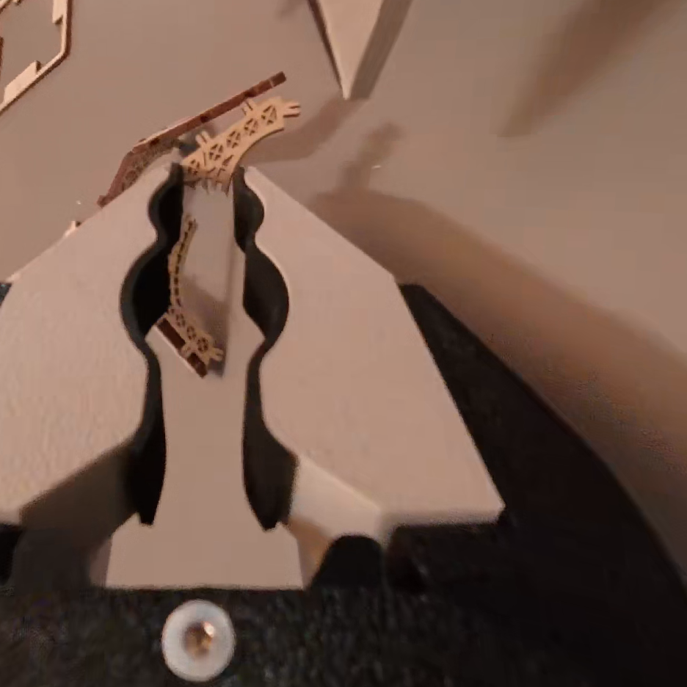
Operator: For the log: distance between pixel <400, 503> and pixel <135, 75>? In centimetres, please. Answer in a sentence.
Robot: Measured in 3D, the distance from pixel <400, 503> to pixel <135, 75> is 22.1 cm.
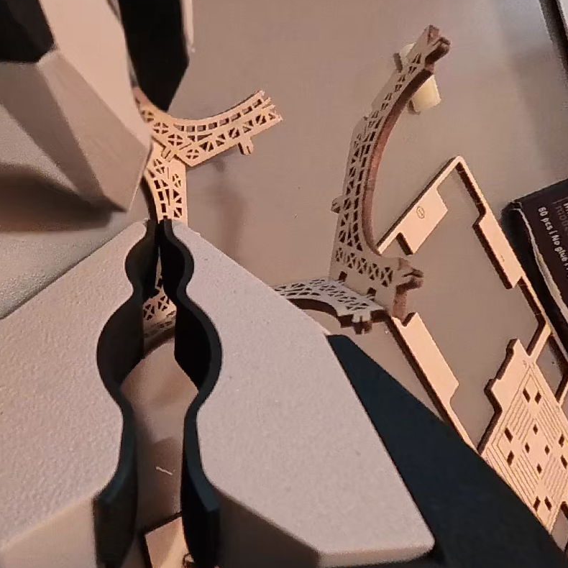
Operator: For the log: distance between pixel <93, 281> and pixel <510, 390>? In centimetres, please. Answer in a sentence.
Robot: Measured in 3D, the distance from pixel <93, 281> to pixel <510, 390> is 20.2 cm.
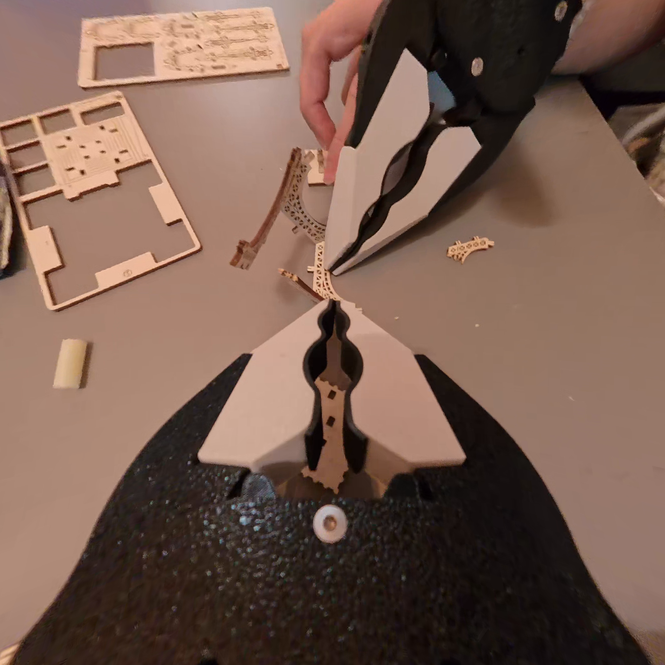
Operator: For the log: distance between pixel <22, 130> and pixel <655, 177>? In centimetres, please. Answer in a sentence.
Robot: Measured in 3D, the distance from pixel <22, 130> to pixel <655, 177> is 49.1 cm.
